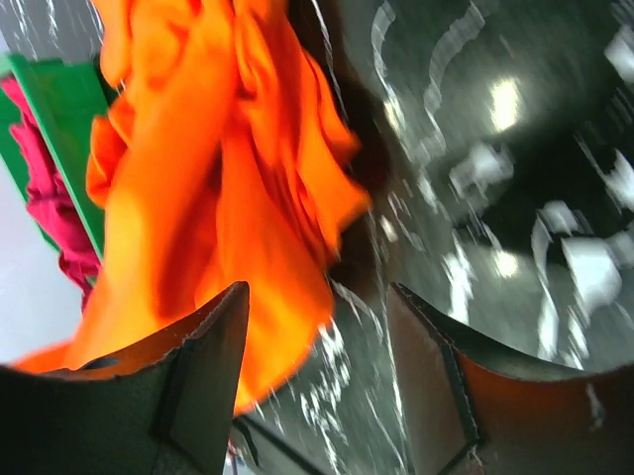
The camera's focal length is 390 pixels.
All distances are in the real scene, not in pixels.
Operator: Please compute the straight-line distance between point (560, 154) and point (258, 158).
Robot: 4.6 in
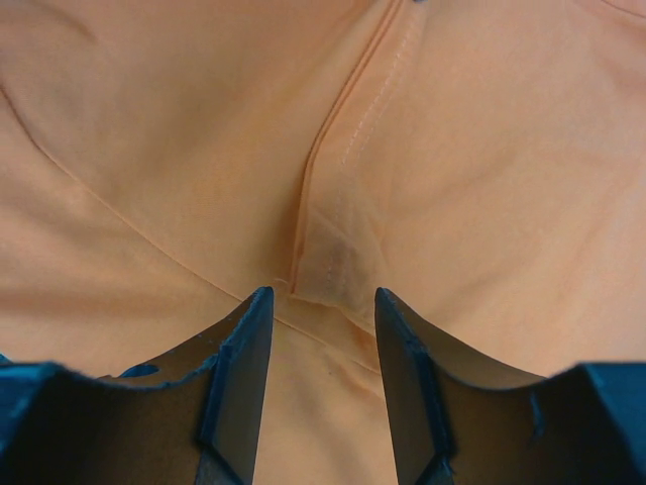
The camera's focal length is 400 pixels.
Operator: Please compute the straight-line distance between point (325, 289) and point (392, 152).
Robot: 2.8 in
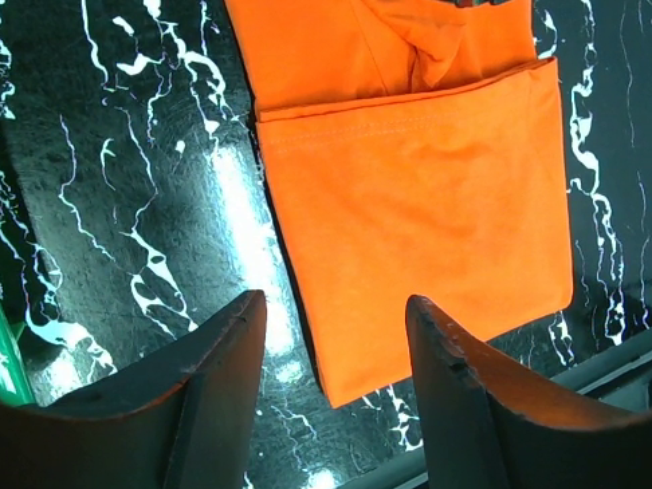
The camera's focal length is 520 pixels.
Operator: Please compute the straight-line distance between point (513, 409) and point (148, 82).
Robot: 10.7 in
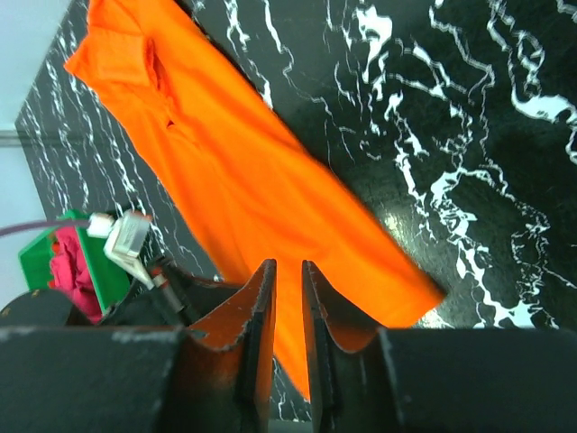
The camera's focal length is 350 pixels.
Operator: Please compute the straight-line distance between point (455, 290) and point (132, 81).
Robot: 18.0 in
